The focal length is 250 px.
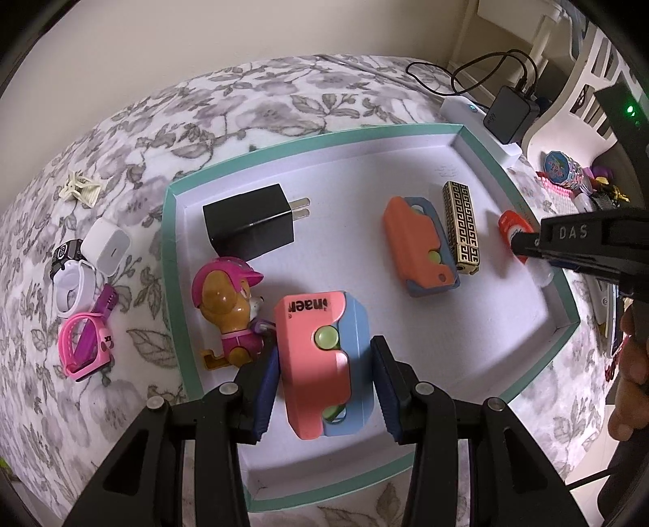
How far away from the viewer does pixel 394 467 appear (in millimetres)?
110

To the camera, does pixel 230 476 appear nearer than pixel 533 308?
Yes

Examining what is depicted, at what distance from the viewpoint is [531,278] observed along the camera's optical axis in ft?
0.564

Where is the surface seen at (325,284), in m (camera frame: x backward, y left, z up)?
(-0.165, -0.001, -0.004)

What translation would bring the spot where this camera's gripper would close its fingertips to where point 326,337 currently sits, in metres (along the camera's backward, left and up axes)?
(0.027, -0.002, 0.010)

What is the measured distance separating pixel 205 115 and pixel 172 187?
0.504 feet

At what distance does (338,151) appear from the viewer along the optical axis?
0.197 m

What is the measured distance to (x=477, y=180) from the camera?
207 millimetres

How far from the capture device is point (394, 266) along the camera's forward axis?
0.561 ft

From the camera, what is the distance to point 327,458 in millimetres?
126

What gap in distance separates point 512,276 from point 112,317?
0.345 m

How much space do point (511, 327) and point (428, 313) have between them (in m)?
0.082

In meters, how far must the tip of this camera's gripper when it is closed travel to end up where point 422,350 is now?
0.070

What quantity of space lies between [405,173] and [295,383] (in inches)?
7.64

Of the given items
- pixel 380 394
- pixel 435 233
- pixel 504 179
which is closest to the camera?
pixel 380 394

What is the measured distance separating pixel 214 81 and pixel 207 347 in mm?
390

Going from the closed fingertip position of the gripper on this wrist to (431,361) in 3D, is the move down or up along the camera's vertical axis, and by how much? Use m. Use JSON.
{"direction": "down", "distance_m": 0.021}

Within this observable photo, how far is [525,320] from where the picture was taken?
0.521 feet

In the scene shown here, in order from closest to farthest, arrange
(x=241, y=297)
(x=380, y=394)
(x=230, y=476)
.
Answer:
(x=230, y=476)
(x=380, y=394)
(x=241, y=297)

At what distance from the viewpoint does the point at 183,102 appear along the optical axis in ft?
0.830

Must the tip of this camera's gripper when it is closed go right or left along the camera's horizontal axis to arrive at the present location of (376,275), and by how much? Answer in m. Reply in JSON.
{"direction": "right", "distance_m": 0.036}

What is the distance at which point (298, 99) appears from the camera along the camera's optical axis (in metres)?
0.243

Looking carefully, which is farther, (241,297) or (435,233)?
(435,233)

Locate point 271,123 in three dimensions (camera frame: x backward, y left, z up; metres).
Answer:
(-0.225, 0.056, 0.166)

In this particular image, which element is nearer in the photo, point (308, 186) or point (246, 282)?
point (246, 282)

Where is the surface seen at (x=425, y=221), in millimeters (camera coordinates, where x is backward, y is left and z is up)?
(-159, -70, 39)

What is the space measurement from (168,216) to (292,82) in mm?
254
